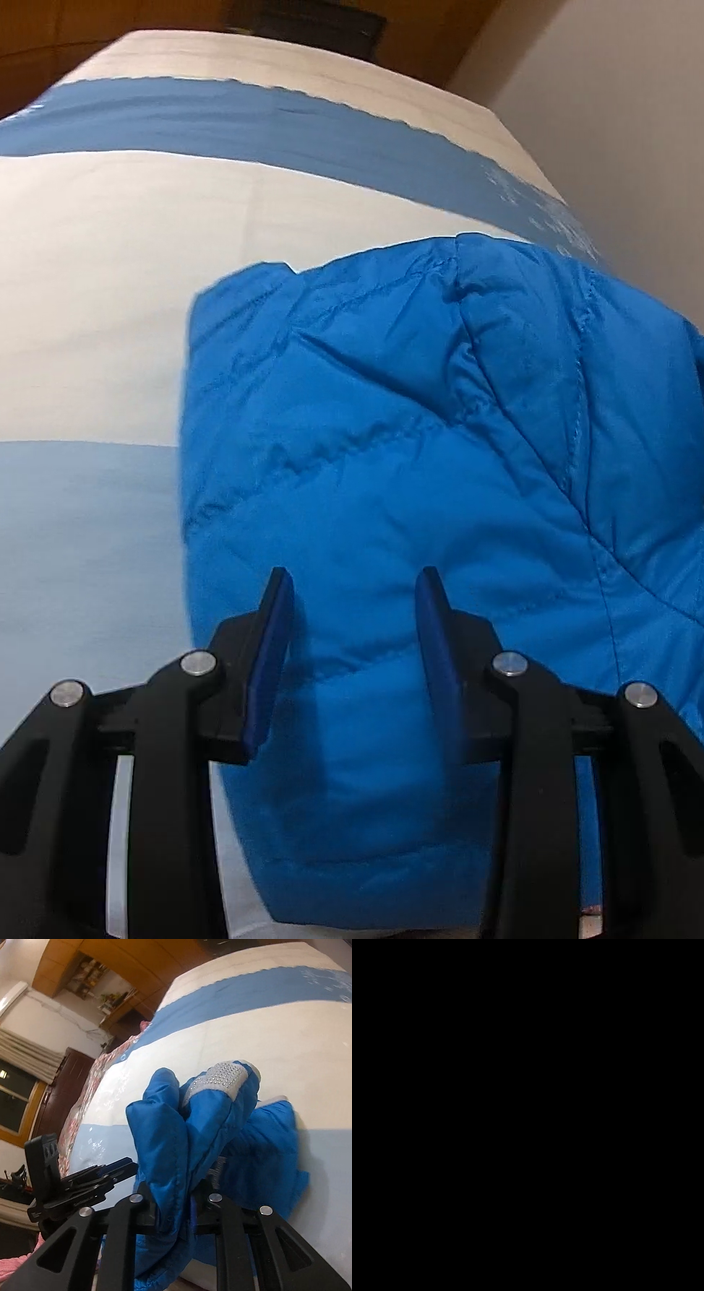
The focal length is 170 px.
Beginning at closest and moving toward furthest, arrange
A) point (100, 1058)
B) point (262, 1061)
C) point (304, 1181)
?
point (304, 1181), point (262, 1061), point (100, 1058)

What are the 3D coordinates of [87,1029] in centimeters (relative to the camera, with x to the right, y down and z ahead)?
(-158.8, -156.4, 241.4)

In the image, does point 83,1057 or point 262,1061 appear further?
point 83,1057

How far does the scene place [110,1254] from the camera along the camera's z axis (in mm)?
40

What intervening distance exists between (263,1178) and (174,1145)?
154 mm

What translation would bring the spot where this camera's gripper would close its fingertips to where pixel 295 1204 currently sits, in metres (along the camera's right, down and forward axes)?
(0.159, 0.073, 0.028)

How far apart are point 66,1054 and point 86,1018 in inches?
34.04

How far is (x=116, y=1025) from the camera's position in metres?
2.55

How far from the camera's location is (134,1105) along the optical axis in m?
0.10

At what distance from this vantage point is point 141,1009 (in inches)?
86.27

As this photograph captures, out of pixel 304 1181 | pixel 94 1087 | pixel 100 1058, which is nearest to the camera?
pixel 304 1181

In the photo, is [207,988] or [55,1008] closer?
[207,988]

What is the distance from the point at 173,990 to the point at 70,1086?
7.024 feet

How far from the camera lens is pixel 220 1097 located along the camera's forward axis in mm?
98

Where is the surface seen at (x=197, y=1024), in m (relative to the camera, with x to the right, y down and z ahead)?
(0.066, -0.285, 0.465)

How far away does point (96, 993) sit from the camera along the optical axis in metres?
2.29

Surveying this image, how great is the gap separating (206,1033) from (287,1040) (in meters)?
0.23

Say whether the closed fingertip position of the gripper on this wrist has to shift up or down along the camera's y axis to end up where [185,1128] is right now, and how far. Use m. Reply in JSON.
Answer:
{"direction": "up", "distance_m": 0.035}

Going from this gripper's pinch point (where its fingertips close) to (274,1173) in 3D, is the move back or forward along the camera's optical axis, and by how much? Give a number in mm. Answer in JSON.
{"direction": "forward", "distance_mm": 47}

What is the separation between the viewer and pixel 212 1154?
0.306 ft

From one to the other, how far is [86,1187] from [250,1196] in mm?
231

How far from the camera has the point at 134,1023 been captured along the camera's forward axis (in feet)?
8.18

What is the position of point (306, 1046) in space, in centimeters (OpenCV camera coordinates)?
(25.3, -13.6, 22.8)

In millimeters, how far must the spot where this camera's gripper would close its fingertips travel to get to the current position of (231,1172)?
98

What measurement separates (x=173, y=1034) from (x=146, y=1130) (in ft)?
1.73

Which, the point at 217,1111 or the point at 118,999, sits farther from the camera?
the point at 118,999

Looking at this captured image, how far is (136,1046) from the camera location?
68.0 centimetres
